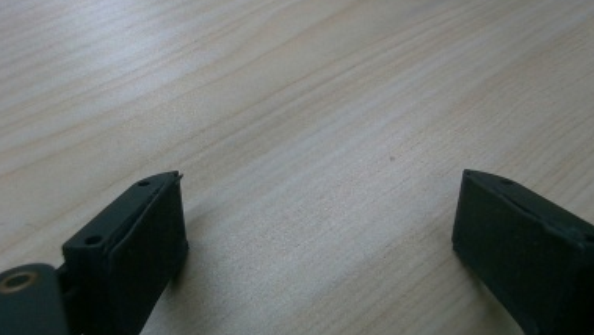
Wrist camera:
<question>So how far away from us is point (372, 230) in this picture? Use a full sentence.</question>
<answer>From the lens, point (372, 230) is about 4.2 inches away.</answer>
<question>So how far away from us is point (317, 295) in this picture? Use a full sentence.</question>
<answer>From the lens, point (317, 295) is about 3.8 inches away.</answer>
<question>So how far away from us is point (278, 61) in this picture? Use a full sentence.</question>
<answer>From the lens, point (278, 61) is about 5.5 inches away.</answer>
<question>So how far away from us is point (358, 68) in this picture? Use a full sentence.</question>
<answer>From the lens, point (358, 68) is about 5.5 inches away.</answer>
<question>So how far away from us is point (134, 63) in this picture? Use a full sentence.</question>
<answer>From the lens, point (134, 63) is about 5.5 inches away.</answer>
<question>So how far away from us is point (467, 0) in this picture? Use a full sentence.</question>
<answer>From the lens, point (467, 0) is about 6.3 inches away.</answer>
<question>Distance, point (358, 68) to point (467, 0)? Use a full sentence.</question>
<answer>The estimated distance from point (467, 0) to point (358, 68) is 2.8 inches.</answer>
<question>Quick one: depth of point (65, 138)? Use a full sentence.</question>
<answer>In camera coordinates, point (65, 138) has a depth of 4.8 inches.</answer>
